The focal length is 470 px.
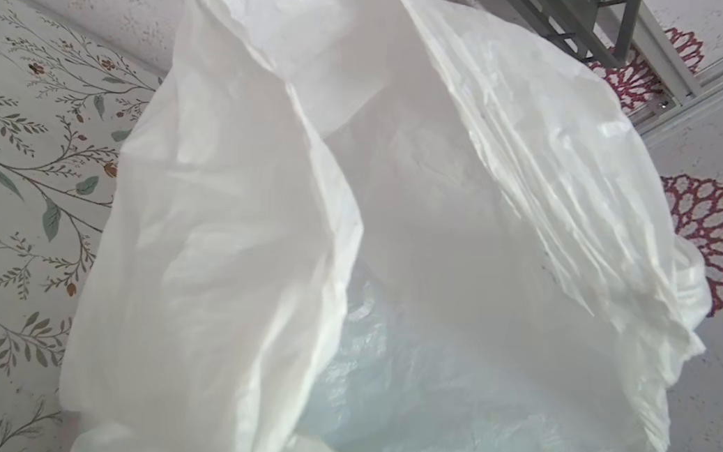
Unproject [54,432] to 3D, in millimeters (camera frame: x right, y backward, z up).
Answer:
(-208, -290, -134)

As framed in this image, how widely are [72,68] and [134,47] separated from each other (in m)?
0.12

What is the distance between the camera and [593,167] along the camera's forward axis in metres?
0.19

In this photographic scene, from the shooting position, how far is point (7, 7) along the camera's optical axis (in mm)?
401

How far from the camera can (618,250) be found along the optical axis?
195mm

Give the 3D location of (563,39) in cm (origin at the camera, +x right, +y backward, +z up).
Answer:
(21.4, -58.2, 19.7)

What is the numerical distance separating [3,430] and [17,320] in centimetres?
7.0

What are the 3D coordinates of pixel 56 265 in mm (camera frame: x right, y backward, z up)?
(-247, -337, -32)

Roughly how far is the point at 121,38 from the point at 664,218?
1.838 ft

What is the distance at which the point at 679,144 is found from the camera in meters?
0.87

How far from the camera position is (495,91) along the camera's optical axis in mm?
174

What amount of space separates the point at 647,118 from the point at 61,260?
892 millimetres

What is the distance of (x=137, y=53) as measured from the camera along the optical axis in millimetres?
542

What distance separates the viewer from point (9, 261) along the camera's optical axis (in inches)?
12.06

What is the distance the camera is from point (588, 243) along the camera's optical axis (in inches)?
7.58

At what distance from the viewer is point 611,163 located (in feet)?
0.63
